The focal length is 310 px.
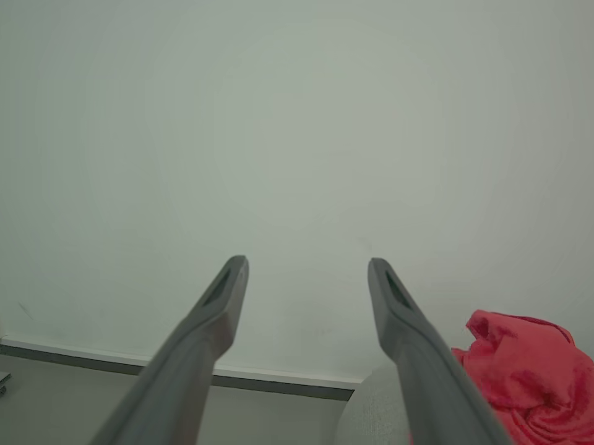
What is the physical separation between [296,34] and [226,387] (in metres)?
0.77

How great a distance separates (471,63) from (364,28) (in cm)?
17.7

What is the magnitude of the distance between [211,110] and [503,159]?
513 mm

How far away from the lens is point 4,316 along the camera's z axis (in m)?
0.78

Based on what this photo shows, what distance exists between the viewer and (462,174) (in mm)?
517

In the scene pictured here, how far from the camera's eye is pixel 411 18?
444 millimetres

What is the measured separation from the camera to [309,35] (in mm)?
472

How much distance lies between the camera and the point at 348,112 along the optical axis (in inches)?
19.92

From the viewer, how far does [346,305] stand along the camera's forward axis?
63.7 centimetres

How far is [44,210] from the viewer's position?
65.0 cm

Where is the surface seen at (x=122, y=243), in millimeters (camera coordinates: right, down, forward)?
(-369, 44, 651)

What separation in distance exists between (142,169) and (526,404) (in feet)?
2.17

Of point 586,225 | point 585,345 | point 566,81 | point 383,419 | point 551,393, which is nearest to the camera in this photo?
point 551,393

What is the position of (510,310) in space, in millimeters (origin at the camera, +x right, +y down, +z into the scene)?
(439, 182, 593)

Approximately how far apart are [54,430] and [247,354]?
43.0cm

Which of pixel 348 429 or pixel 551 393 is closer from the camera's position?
pixel 551 393

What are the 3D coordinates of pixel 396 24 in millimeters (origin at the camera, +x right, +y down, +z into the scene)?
(153, -305, 450)

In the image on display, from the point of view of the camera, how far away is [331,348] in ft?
2.23

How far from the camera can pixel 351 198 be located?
0.56m

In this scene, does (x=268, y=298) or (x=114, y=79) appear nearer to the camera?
(x=114, y=79)

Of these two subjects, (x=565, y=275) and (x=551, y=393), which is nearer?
(x=551, y=393)

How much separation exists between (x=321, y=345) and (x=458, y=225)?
0.39 meters

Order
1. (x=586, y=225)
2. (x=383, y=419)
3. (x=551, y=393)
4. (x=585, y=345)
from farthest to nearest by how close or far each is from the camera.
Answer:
(x=585, y=345) > (x=586, y=225) > (x=383, y=419) > (x=551, y=393)
